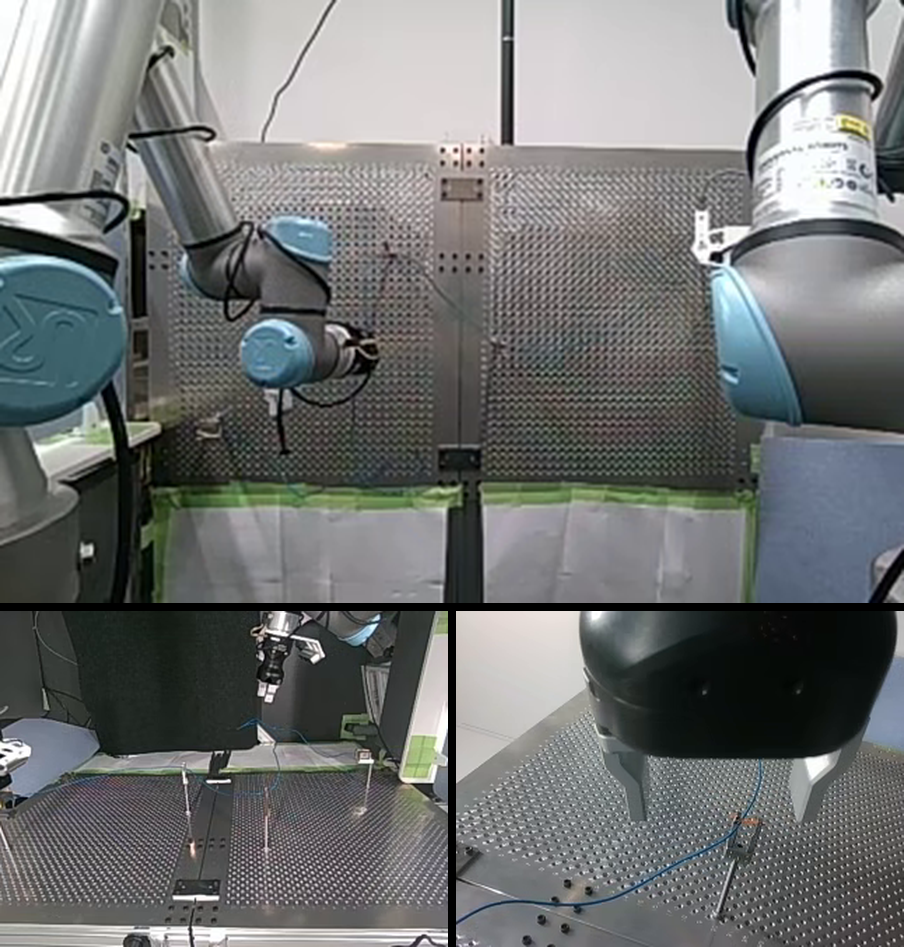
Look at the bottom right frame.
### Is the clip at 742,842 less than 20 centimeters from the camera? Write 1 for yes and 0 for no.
0

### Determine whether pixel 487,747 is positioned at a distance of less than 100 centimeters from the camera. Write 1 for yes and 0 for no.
0

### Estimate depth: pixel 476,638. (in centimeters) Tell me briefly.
The camera sees pixel 476,638 at a depth of 175.9 centimeters.

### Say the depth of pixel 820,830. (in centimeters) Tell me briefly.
The picture puts pixel 820,830 at a depth of 72.1 centimeters.

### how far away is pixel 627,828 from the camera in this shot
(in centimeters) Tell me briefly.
In camera coordinates, pixel 627,828 has a depth of 65.8 centimeters.

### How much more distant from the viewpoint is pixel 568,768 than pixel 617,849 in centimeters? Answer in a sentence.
The additional distance from the camera to pixel 568,768, beyond pixel 617,849, is 14.6 centimeters.

